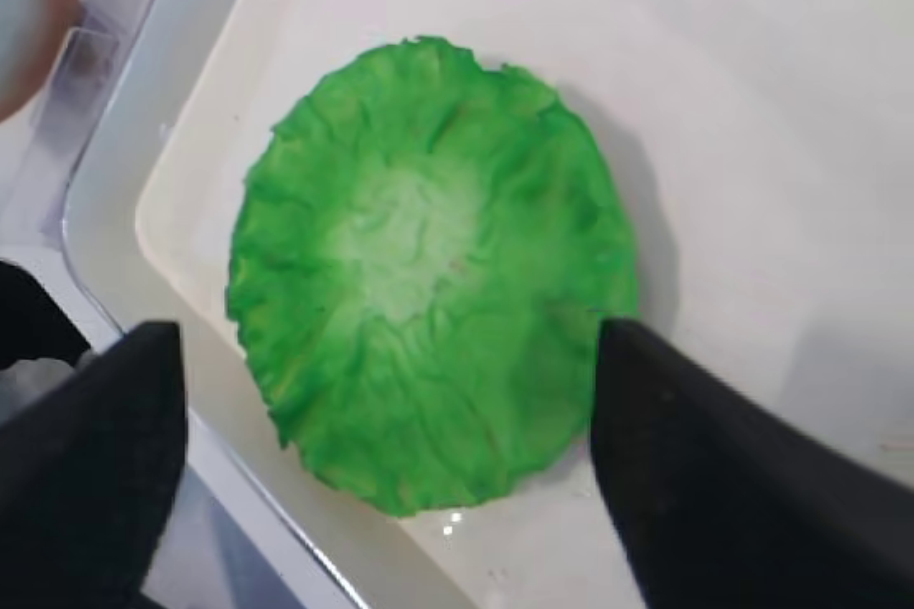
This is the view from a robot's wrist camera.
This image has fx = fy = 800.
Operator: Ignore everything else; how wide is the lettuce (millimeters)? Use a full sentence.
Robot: The span of the lettuce from edge to edge is 106 millimeters.
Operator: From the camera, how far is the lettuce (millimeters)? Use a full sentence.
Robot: The z-distance from the camera to the lettuce is 198 millimeters.
